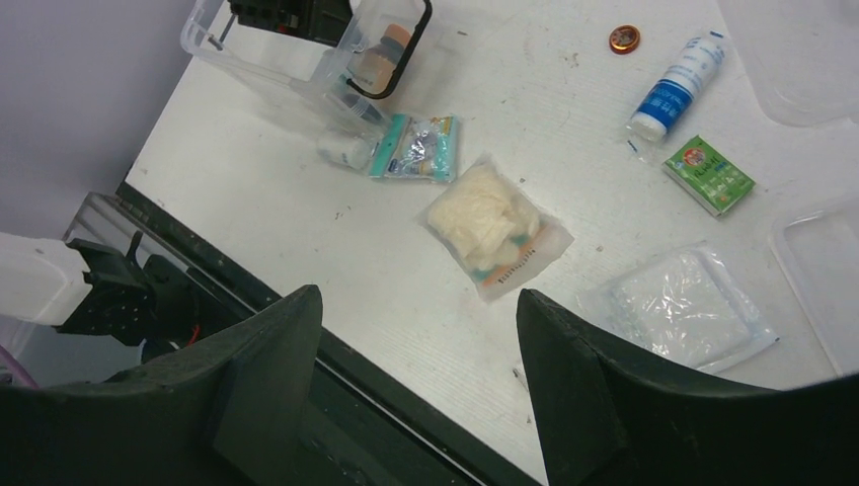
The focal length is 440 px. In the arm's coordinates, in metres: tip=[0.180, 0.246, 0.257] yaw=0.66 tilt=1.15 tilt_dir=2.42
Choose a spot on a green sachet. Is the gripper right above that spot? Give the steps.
Green sachet: at (709, 175)
Spot straight below the gripper: (534, 327)
Error right in the picture ≈ 0.143 m
Error up in the picture ≈ 0.112 m
Picture right, in the arm's axes = (cos(yaw), sin(yaw)) = (cos(0.66), sin(0.66)) = (0.790, 0.613)
Picture up, in the arm's axes = (-sin(yaw), cos(yaw)) = (-0.613, 0.790)
Move = error right × picture right + error up × picture up = 0.143 × (0.790, 0.613) + 0.112 × (-0.613, 0.790) = (0.044, 0.176) m
New position = tip + move = (0.180, 0.246) + (0.044, 0.176) = (0.224, 0.422) m
Distance to move = √(0.044² + 0.176²) = 0.181 m
Lined up (within 0.02 m)? 0.181 ≥ 0.02, so no
